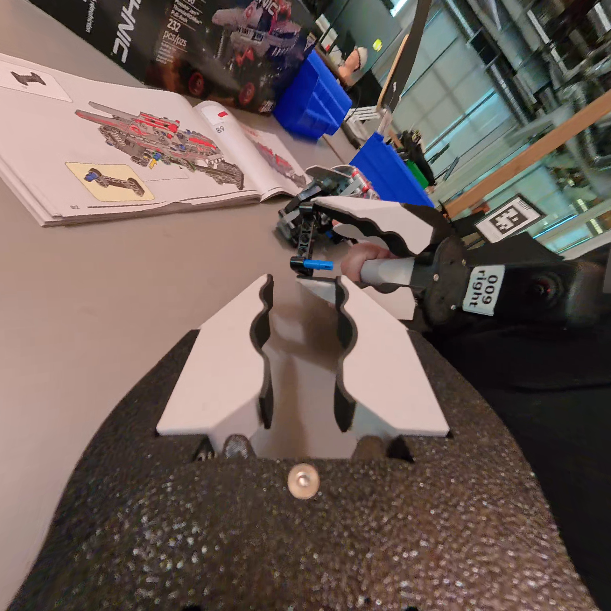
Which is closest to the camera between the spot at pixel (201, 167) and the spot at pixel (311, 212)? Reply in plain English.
Of the spot at pixel (201, 167) and the spot at pixel (311, 212), the camera is closer to the spot at pixel (311, 212).
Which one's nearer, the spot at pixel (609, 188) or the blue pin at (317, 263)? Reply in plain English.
Of the two, the spot at pixel (609, 188) and the blue pin at (317, 263), the one nearest the camera is the blue pin at (317, 263).
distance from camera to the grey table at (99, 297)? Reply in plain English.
The camera is separated from the grey table at (99, 297) by 13.5 centimetres.
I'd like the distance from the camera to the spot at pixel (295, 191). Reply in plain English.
In this image, the depth of the spot at pixel (295, 191) is roughly 37.6 centimetres.
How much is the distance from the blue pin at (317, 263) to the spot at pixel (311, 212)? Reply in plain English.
Straight-line distance, the blue pin at (317, 263) to the spot at pixel (311, 212): 3.2 centimetres.
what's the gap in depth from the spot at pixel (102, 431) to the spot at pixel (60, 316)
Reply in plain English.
The depth gap between the spot at pixel (102, 431) and the farther spot at pixel (60, 316) is 5.8 centimetres.
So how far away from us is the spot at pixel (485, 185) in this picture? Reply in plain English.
Measured from the camera, the spot at pixel (485, 185) is 328.3 centimetres away.
